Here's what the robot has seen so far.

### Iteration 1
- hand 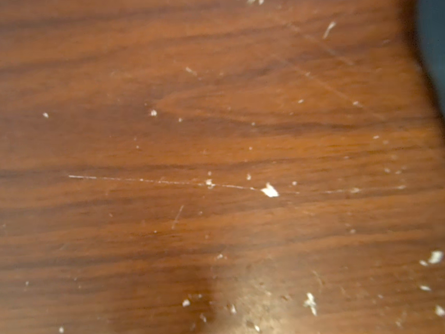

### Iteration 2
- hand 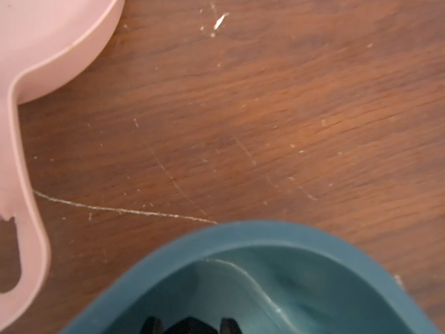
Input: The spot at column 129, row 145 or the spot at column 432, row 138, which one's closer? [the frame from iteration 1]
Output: the spot at column 129, row 145
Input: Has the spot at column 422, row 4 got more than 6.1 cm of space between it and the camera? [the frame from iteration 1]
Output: yes
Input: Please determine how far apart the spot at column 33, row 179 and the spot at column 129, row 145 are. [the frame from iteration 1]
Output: 3.8 cm
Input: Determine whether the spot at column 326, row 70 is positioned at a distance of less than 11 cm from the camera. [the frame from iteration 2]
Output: no
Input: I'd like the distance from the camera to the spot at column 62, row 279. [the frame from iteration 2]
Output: 9.8 cm
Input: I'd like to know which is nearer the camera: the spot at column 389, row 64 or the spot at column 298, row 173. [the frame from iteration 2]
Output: the spot at column 298, row 173
